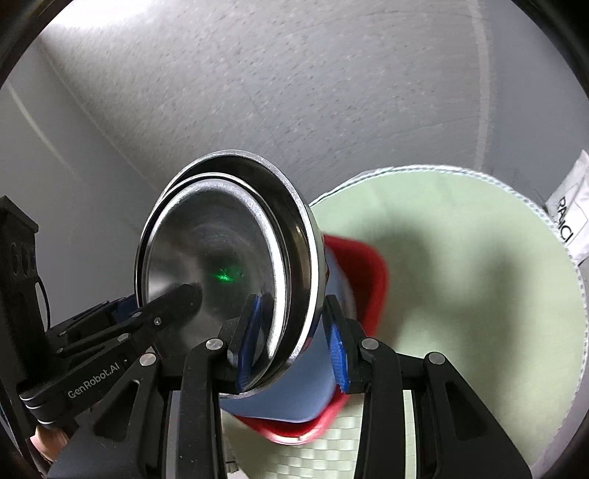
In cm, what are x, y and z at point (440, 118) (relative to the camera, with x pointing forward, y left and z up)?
(84.5, -77.7, 63.9)

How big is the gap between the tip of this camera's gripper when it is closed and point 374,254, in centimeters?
12.7

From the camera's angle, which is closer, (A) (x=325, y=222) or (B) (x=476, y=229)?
(B) (x=476, y=229)

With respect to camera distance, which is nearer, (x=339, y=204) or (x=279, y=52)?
(x=339, y=204)

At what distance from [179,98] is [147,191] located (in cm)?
54.2

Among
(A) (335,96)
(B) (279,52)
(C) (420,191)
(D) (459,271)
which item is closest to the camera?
(D) (459,271)

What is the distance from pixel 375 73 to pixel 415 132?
386mm

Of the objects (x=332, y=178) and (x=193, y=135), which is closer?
(x=193, y=135)

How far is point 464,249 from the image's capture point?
24.3 cm

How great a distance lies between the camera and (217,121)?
865mm

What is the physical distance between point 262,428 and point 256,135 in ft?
3.408

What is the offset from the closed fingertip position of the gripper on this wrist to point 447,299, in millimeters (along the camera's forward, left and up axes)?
(94, -194, -34)

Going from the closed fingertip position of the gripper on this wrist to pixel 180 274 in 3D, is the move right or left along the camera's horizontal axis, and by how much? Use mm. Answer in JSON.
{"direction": "left", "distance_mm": 83}

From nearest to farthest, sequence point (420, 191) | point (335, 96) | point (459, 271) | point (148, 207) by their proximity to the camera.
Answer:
1. point (459, 271)
2. point (420, 191)
3. point (335, 96)
4. point (148, 207)

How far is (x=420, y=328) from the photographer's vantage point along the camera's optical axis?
0.731 feet

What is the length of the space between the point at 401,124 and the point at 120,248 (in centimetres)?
143.0

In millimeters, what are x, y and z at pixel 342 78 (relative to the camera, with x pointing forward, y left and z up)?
(743, -222, 684)

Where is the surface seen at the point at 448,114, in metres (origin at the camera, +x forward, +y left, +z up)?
(0.818, -0.825, 0.664)

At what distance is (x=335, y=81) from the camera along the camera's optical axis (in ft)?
2.482

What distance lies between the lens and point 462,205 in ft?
0.894

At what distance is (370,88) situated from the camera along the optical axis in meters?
0.771

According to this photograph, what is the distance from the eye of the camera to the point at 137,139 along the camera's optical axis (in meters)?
0.846

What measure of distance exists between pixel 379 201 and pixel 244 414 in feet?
1.114

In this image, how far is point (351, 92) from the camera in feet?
2.603

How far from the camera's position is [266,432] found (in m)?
0.167

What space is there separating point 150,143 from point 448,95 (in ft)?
4.952

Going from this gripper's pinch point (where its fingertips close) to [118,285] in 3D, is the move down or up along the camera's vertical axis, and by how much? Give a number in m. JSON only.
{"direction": "down", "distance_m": 0.142}
